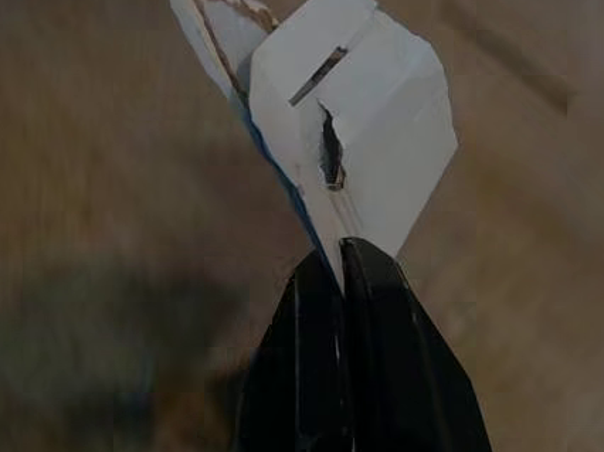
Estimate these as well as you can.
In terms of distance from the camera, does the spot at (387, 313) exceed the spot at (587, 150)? no
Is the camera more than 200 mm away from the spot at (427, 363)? no
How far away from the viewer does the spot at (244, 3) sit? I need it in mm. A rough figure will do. 123 mm
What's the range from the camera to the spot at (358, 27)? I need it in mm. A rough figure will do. 144 mm
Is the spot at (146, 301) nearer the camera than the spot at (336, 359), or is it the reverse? the spot at (336, 359)
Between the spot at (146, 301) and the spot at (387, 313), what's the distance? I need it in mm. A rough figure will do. 126 mm
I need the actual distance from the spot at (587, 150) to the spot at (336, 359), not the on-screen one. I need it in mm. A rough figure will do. 213 mm
